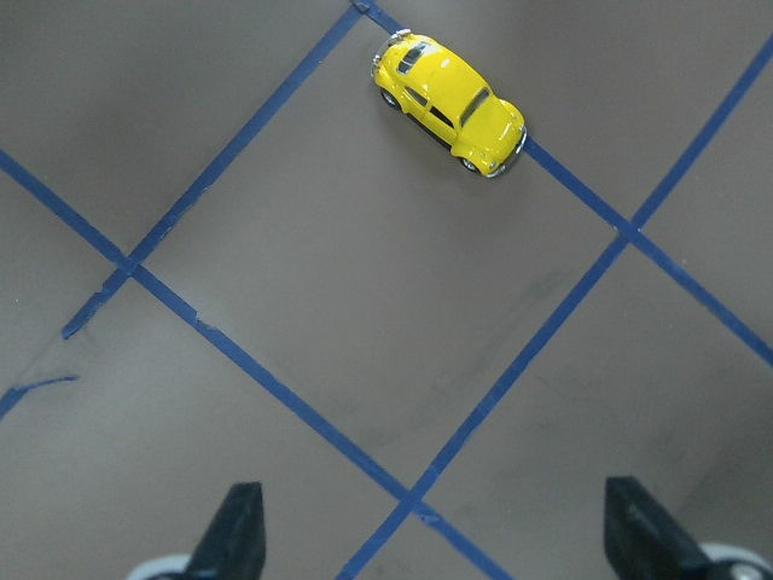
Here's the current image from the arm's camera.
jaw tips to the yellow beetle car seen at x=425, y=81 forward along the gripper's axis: 21 cm
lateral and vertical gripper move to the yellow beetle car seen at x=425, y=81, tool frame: right by 1 cm / up by 17 cm
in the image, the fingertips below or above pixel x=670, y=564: above
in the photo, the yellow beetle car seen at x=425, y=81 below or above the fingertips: above
